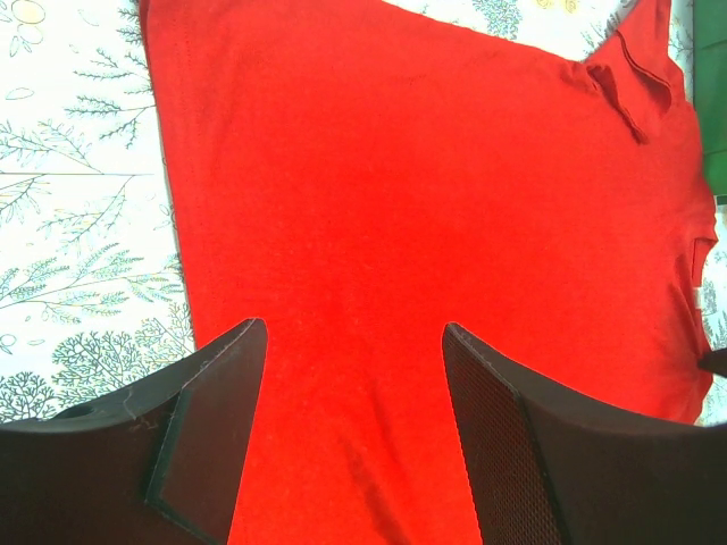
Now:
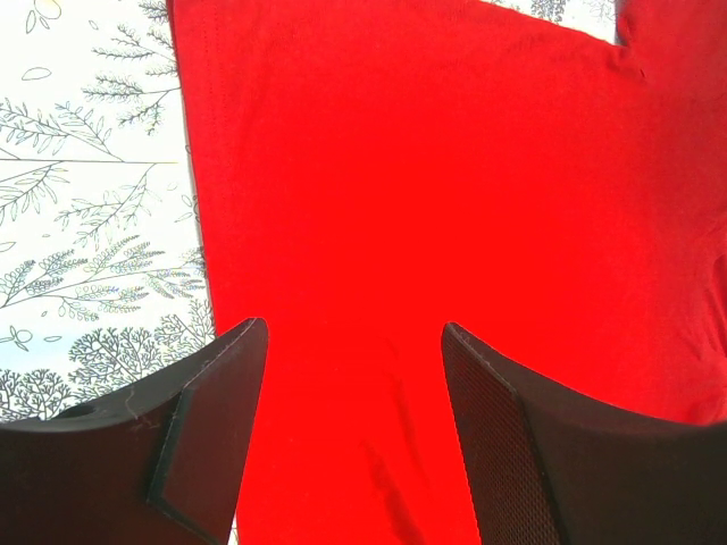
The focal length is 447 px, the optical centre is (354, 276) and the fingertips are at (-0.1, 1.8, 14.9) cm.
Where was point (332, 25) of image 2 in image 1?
[297, 45]
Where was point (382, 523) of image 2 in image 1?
[362, 521]
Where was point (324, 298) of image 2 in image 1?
[299, 300]
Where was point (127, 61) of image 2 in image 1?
[106, 81]
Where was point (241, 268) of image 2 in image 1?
[217, 273]
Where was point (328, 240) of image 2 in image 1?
[302, 246]
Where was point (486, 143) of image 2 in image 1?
[450, 152]
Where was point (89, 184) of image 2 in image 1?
[70, 195]
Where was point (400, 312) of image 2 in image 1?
[377, 314]
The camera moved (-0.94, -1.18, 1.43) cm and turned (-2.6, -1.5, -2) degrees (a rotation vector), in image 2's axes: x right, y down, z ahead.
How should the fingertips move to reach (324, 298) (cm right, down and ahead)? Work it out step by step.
Same point in image 1: (299, 300)
Lens distortion: small
Corrected for the turn = (299, 300) rotated by (2.6, 1.5, 2) degrees = (310, 278)
Shift in y = 278 − 298 = -20 px
Pixels from centre = 278 − 276 = 2 px
Depth = (focal length × move down − pixels from centre × move ahead) ÷ shift = (447 × (-1.18) − 2 × 1.43) ÷ (-20) = (-527.46 − 2.86) ÷ (-20) = -530.32 ÷ (-20) = 26.5 cm
Right of the camera = (x − centre x) × depth ÷ focal length = (324 − 354) × 26.5 ÷ 447 = -1.8 cm
Down from the camera = (y − centre y) × depth ÷ focal length = (298 − 276) × 26.5 ÷ 447 = 1.3 cm
Offset = (right, down, depth) − fingertips = (-1.8, 1.3, 26.5) − (-0.1, 1.8, 14.9) = (-1.7, -0.5, 11.6) cm
Between the fingers? no
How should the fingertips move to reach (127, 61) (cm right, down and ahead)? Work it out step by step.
Same point in image 1: (106, 81)
Lens distortion: small
Corrected for the turn = (106, 81) rotated by (2.6, 1.5, 2) degrees = (123, 51)
Shift in y = 51 − 61 = -10 px
Pixels from centre = 51 − 276 = -225 px
Depth = (focal length × move down − pixels from centre × move ahead) ÷ shift = (447 × (-1.18) − (-225) × 1.43) ÷ (-10) = (-527.46 − (-321.75)) ÷ (-10) = -205.71 ÷ (-10) = 20.6 cm
Right of the camera ≈ -10.7 cm
Down from the camera ≈ -10.0 cm
Offset = (right, down, depth) − fingertips = (-10.7, -10.0, 20.6) − (-0.1, 1.8, 14.9) = (-10.6, -11.8, 5.7) cm
Between the fingers? no
